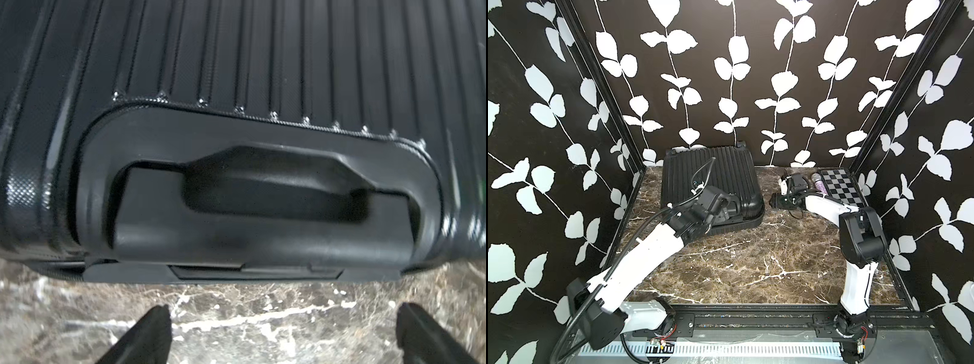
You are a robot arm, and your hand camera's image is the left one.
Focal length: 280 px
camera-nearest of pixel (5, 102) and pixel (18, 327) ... Pixel (5, 102).
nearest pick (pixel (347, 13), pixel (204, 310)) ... Pixel (347, 13).
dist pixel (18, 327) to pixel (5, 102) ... 0.26 metres.
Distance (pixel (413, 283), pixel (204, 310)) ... 0.26 metres.
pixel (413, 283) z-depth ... 0.35 metres.
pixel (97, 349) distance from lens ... 0.31 metres.
